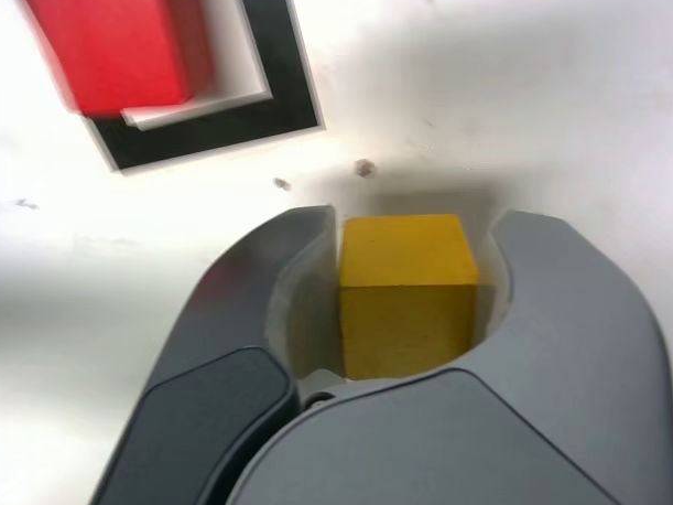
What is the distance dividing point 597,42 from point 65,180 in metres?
0.233

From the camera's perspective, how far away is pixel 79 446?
1.071ft

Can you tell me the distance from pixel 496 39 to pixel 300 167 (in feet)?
0.305

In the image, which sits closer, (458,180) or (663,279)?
(458,180)

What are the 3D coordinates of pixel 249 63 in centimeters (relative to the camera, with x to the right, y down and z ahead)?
(-3.4, -7.4, 16.8)

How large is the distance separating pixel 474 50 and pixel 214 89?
104 millimetres

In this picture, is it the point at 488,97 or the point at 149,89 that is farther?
the point at 488,97

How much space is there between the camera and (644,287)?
8.81 inches

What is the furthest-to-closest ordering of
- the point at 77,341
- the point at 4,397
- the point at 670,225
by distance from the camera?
the point at 4,397, the point at 77,341, the point at 670,225

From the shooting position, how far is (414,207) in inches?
7.96

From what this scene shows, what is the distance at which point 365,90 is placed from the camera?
0.173 meters

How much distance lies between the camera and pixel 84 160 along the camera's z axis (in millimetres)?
193

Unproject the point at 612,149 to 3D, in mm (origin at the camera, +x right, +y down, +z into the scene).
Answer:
(119, -44, 183)

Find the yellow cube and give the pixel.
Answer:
(406, 293)

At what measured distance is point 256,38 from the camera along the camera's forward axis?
163mm

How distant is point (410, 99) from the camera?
0.174 metres

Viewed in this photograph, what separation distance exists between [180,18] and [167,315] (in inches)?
6.48

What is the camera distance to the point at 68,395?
0.957 feet
